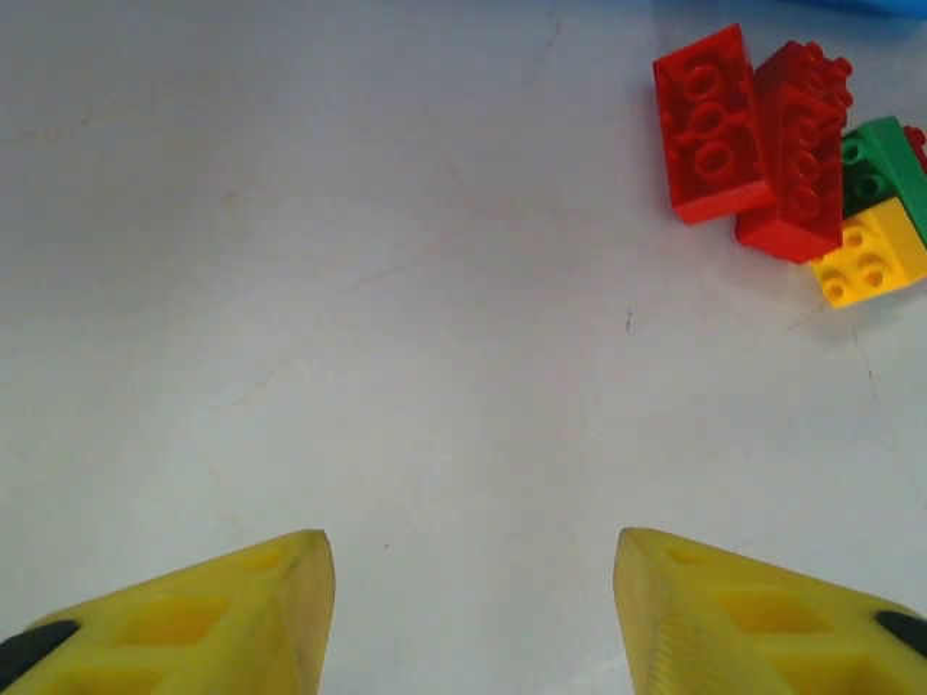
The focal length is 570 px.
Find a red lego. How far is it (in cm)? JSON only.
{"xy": [706, 100], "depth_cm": 20.6}
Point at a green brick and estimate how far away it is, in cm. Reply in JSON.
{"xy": [884, 170], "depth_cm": 21.9}
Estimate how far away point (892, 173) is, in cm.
21.7
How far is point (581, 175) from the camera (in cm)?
20.8
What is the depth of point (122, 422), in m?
0.142
